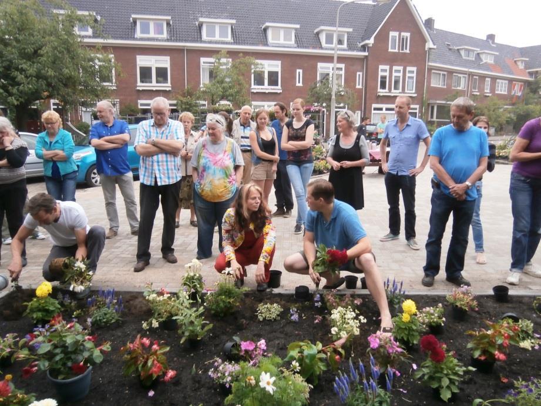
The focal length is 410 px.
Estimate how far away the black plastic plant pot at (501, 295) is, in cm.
360.0
